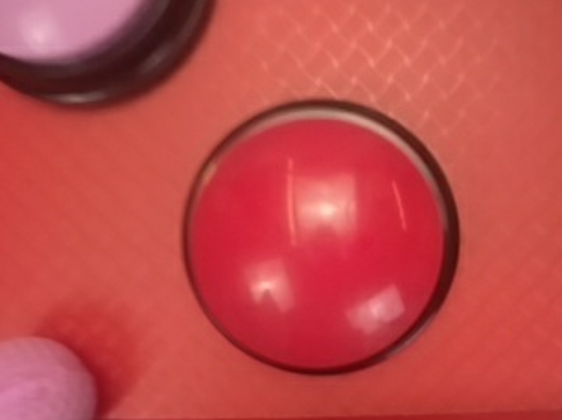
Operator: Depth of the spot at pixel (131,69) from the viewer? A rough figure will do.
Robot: 0.19 m.
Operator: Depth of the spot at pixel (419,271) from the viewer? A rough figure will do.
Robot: 0.17 m.
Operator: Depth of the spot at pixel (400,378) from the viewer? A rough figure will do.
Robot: 0.20 m.
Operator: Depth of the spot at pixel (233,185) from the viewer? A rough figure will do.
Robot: 0.17 m.
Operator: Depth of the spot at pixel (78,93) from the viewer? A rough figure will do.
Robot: 0.20 m.
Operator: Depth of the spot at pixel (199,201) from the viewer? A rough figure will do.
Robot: 0.18 m.
